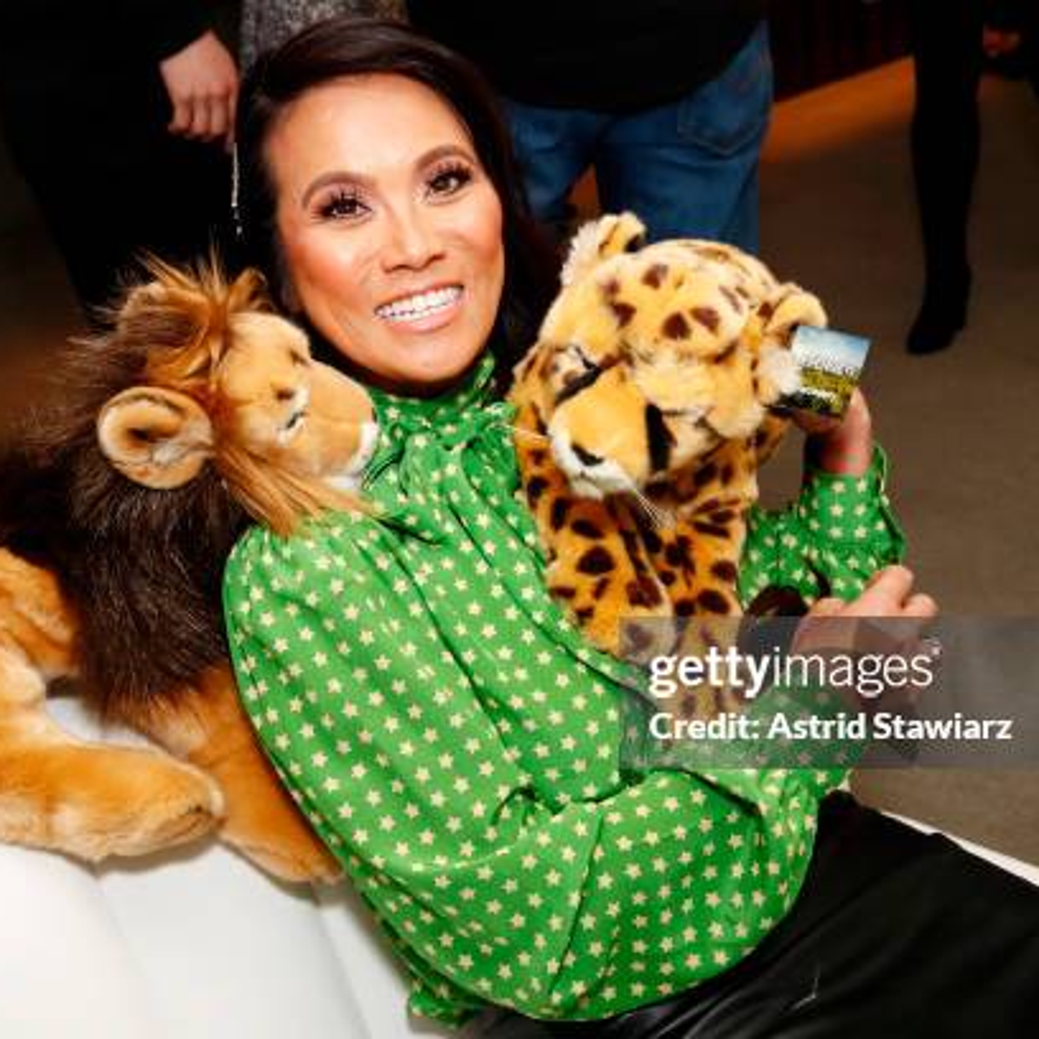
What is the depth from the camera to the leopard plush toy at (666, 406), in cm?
99.6
